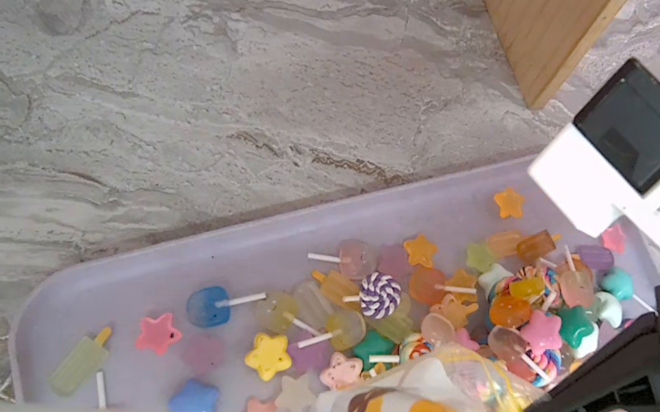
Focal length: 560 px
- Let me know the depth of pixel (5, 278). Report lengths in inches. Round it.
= 13
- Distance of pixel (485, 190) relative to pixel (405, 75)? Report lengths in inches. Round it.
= 4
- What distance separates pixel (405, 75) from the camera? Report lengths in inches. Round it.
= 16
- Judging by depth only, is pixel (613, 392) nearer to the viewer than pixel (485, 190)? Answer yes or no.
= yes
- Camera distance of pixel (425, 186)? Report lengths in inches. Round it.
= 14
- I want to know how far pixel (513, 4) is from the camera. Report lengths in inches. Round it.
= 16
